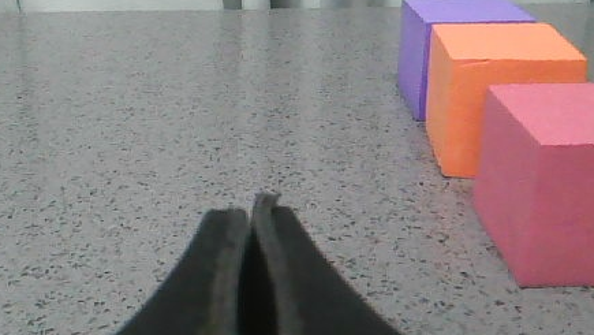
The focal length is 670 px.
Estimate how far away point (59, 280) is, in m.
0.257
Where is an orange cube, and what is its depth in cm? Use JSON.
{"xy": [474, 58], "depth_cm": 30.5}
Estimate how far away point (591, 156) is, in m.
0.228
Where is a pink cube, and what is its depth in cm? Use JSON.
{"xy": [578, 188], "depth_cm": 23.2}
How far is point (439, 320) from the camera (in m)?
0.232
